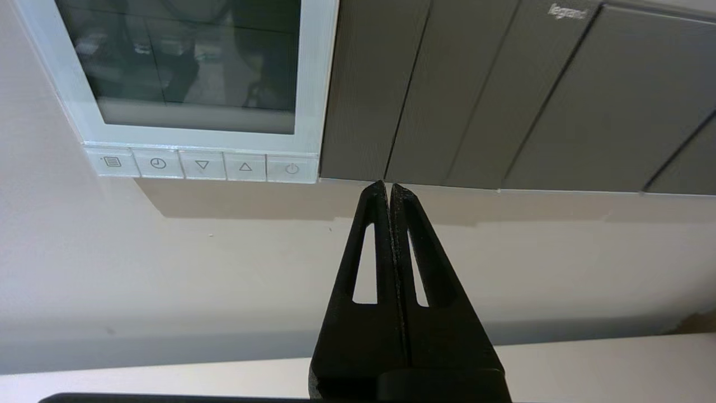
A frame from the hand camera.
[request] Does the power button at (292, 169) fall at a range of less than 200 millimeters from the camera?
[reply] Yes.
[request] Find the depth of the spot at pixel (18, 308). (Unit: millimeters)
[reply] 231 millimeters.
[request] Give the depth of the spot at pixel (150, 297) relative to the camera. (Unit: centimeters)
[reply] 24.0 centimeters.
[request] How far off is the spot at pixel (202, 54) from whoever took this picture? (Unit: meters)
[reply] 0.114 meters.
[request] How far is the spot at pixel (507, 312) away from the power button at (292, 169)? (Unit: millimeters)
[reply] 258 millimeters.
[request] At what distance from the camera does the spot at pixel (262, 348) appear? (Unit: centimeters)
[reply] 31.1 centimeters.
